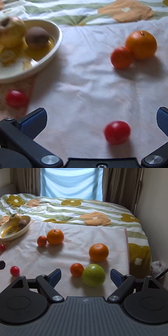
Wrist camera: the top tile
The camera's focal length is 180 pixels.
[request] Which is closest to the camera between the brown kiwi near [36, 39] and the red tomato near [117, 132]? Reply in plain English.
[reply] Pretty sure it's the red tomato.
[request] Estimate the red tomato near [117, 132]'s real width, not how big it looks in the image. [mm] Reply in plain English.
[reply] The red tomato near [117, 132]: about 34 mm.
